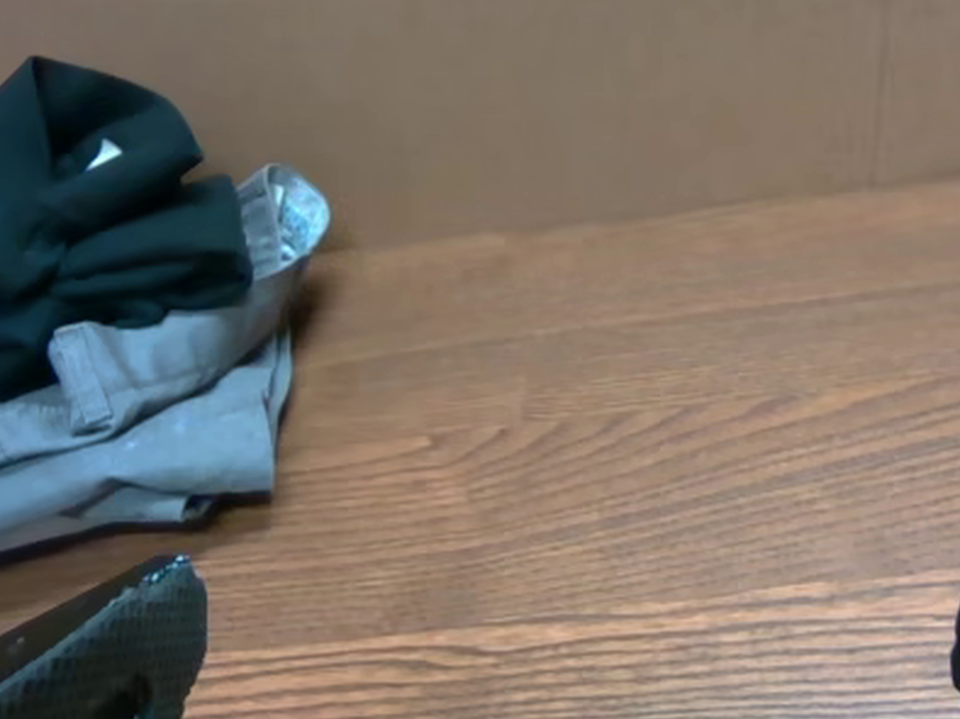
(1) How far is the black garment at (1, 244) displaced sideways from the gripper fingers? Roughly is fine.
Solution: left by 264 millimetres
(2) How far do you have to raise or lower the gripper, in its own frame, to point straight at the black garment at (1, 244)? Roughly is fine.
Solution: down by 52 millimetres
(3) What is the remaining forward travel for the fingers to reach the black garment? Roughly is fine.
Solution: roughly 261 millimetres
